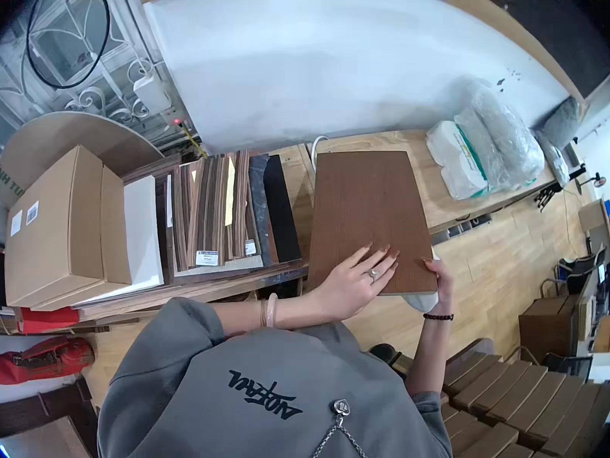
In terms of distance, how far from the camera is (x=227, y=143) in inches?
20.56

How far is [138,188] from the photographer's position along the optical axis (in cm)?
34.2

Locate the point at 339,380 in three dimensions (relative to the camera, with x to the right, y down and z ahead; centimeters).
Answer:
(3.8, 16.0, 21.0)

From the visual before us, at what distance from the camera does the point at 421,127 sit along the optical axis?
0.605m

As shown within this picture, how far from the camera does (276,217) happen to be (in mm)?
443

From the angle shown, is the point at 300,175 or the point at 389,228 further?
the point at 300,175

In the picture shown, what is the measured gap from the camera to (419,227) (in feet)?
1.301

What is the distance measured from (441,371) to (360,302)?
24.1 cm

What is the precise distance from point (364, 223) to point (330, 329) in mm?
197

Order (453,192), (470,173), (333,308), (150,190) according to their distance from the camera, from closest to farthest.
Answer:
(333,308)
(150,190)
(470,173)
(453,192)

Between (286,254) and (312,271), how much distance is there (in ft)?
0.194

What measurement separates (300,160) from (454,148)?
427 mm

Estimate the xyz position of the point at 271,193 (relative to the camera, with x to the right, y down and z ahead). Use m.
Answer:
(-0.066, -0.070, 0.455)

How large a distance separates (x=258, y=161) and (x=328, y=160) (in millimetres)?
185

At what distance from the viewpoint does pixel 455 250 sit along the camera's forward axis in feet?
5.243

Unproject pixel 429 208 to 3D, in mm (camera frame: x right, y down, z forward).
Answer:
(334, -59, 565)

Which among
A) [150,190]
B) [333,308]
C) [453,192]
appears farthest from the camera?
[453,192]

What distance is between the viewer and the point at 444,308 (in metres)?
0.353

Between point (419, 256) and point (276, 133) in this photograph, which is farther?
point (276, 133)

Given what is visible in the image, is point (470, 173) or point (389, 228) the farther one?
point (470, 173)

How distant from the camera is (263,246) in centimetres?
36.9

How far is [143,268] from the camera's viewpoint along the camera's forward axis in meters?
0.315

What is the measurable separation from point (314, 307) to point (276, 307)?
0.054 metres
